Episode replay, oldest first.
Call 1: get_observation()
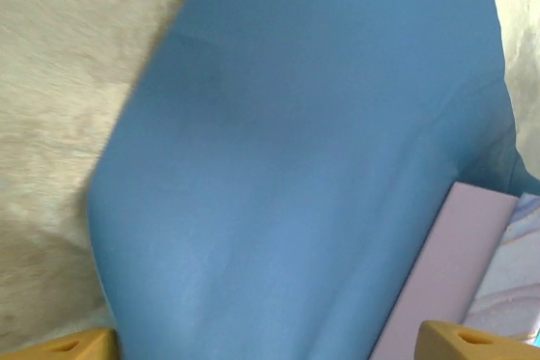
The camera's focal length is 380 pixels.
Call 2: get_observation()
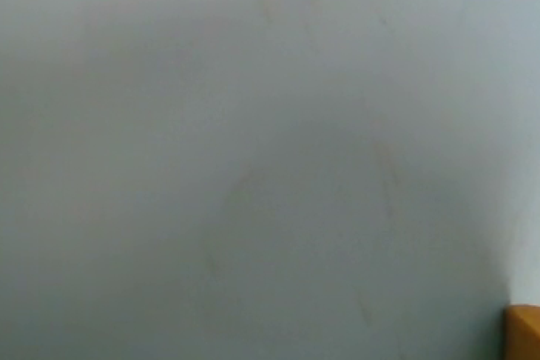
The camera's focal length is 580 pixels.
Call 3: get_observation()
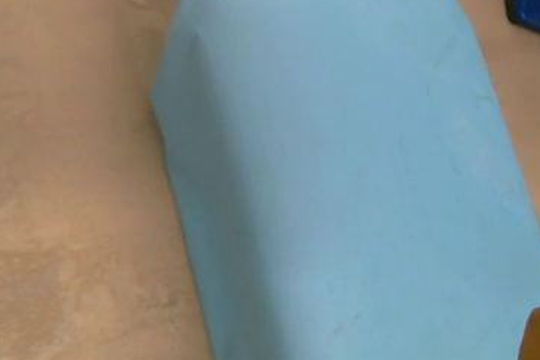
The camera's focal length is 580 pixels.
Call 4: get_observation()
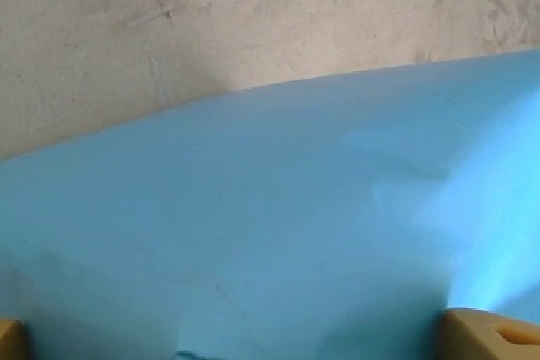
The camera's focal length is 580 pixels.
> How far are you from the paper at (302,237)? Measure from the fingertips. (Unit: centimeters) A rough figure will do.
2 cm.
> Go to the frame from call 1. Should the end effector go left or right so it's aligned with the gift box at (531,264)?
Right, judging by the image.
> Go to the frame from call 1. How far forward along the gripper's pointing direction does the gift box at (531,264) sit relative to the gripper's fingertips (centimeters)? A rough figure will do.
That'd be 9 cm.
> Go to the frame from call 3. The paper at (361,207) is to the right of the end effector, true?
Yes.
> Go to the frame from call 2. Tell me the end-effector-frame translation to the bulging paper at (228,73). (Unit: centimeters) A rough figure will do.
Approximately 0 cm right, 5 cm up and 0 cm back.
